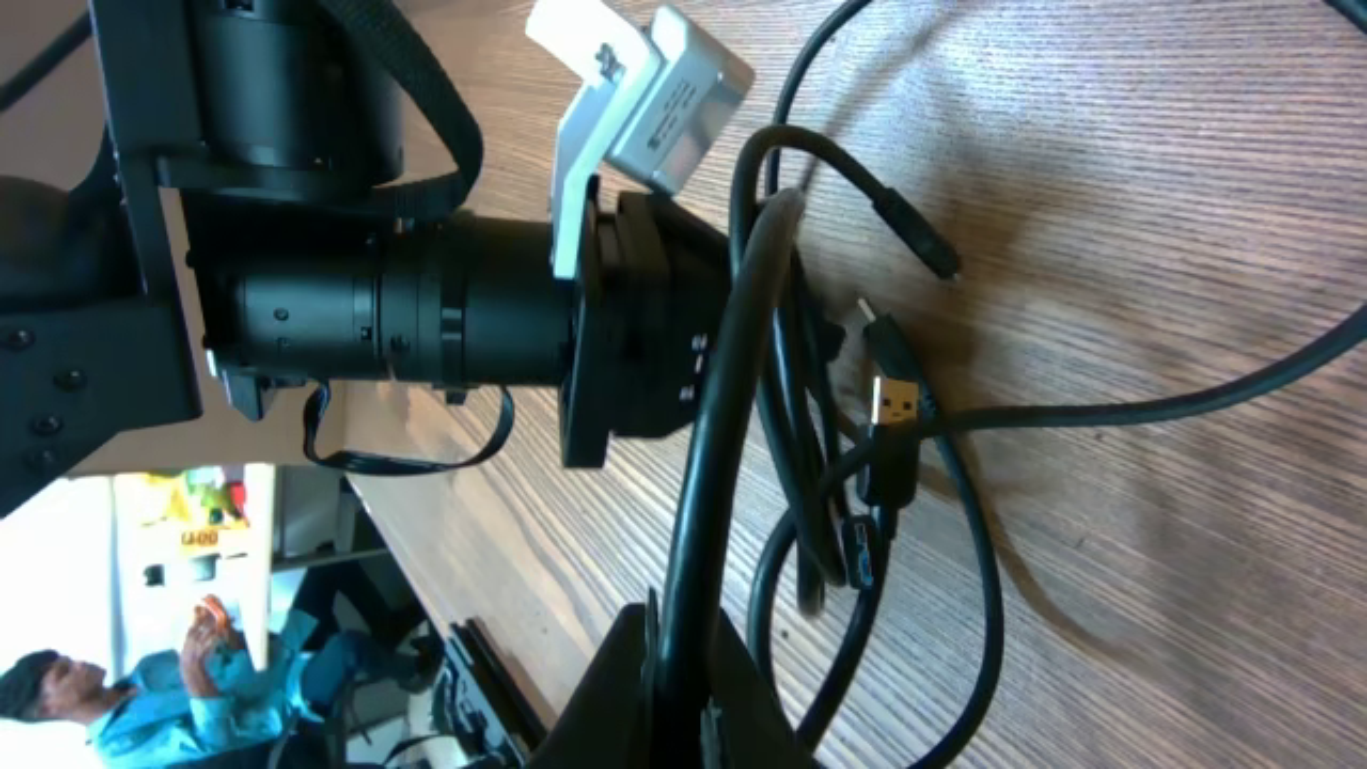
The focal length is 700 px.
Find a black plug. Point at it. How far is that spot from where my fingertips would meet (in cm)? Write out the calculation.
Where the fingertips would meet: at (675, 637), depth ≈ 9.5 cm
Black plug: at (928, 244), depth ≈ 22.6 cm
Ahead = object depth − fingertip depth = 22.6 − 9.5 = 13.1 cm
Right of the fingertips ≈ 8.2 cm
Down from the fingertips ≈ -8.0 cm
Straight-line distance = √(ahead² + right² + down²) = √(13.1² + 8.2² + (-8.0)²) = 17.4 cm
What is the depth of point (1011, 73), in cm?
22.0
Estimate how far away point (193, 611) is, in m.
2.05
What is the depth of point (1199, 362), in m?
0.18
